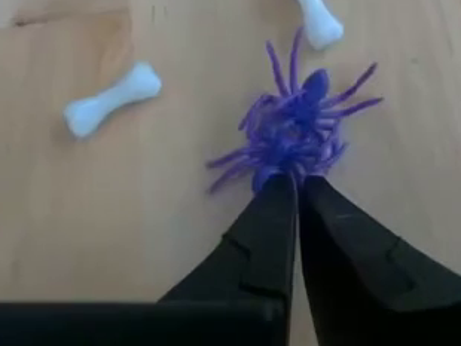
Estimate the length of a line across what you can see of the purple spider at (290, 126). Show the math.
Real span ≈ 2.5 cm
Edges: (249, 107), (342, 152)
Span in pixels = √((342 - 249)² + (152 - 107)²) = 103 px
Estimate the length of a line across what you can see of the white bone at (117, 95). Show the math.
Real span ≈ 2.5 cm
Edges: (69, 125), (155, 73)
Span in pixels = √((155 - 69)² + (125 - 73)²) = 100 px
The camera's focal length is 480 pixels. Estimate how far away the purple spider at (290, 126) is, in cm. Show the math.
Depth = focal length · real span / span in pixels = 480 · 2.5 / 103 = 11.7 cm
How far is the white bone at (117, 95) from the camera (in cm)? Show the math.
Depth = focal length · real span / span in pixels = 480 · 2.5 / 100 = 12.0 cm
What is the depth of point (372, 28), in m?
0.124
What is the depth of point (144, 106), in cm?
12.2
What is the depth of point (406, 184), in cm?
11.3
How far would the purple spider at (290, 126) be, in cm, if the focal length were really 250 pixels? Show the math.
Depth = focal length · real span / span in pixels = 250 · 2.5 / 103 = 6.1 cm
